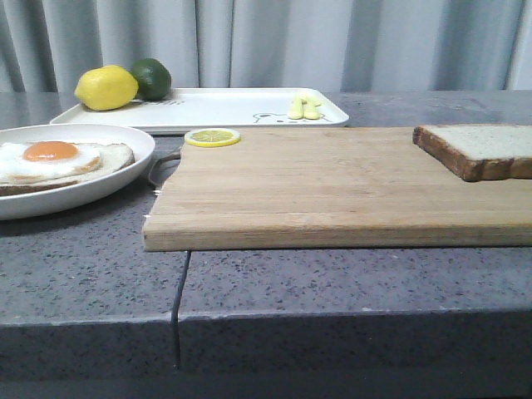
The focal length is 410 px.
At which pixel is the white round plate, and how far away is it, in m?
(25, 204), 0.269 m
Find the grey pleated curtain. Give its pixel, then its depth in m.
(450, 45), 0.869 m
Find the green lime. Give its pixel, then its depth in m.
(155, 80), 0.651 m
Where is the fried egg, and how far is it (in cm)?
(33, 160), 33.2 cm
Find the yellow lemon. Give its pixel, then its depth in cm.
(105, 87), 58.6 cm
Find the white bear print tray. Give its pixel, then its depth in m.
(290, 111), 0.567 m
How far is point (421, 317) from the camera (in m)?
0.21
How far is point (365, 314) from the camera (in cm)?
21.0
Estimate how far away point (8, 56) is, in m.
0.81
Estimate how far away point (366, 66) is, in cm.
86.0
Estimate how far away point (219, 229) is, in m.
0.26
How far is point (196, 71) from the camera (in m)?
0.79
